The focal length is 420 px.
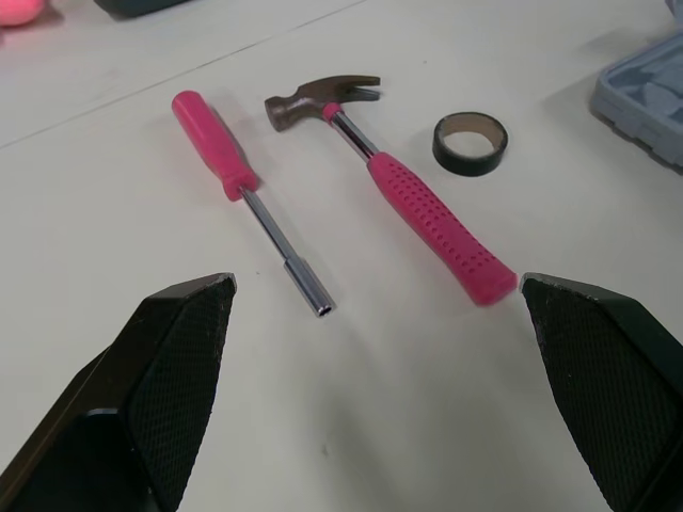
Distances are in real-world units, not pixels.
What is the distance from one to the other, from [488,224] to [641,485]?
166 millimetres

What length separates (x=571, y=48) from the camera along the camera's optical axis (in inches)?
11.34

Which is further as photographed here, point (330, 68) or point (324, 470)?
point (330, 68)

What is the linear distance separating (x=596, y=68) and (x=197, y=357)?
0.311 meters

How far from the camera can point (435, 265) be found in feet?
0.673

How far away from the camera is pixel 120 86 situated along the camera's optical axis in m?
0.305

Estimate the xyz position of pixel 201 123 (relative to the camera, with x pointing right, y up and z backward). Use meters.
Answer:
(-0.082, 0.078, -0.250)

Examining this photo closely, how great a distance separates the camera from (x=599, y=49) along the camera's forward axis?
28.5 cm

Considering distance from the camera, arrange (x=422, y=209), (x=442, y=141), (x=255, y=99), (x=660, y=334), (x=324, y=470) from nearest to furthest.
(x=660, y=334) → (x=324, y=470) → (x=422, y=209) → (x=442, y=141) → (x=255, y=99)

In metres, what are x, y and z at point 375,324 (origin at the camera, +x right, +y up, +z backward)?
(0.016, -0.032, -0.191)

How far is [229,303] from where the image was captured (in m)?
0.099

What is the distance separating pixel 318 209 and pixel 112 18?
0.939 ft

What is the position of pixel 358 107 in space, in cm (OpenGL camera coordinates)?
(1.2, 9.5, -27.3)

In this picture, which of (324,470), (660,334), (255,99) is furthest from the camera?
(255,99)

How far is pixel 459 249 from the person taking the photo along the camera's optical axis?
196mm

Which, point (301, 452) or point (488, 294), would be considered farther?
point (488, 294)

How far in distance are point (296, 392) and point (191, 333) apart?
11.1cm

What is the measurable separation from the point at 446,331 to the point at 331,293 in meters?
0.056

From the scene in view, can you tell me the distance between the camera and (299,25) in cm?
33.1

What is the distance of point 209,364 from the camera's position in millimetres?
84

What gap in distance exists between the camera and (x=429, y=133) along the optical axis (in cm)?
25.5

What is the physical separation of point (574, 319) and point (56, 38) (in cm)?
43.3

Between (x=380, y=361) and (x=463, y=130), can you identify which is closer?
(x=380, y=361)
